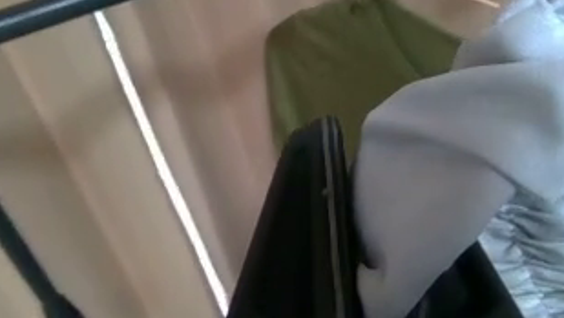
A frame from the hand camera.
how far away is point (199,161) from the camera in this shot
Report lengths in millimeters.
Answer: around 847 millimeters
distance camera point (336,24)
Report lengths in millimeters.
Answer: around 603 millimeters
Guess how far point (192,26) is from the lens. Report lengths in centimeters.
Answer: around 77.5 centimeters
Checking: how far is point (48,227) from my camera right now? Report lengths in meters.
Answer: around 0.856 meters
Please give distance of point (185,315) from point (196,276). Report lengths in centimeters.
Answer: around 11.9 centimeters
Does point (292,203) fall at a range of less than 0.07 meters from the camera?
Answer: no
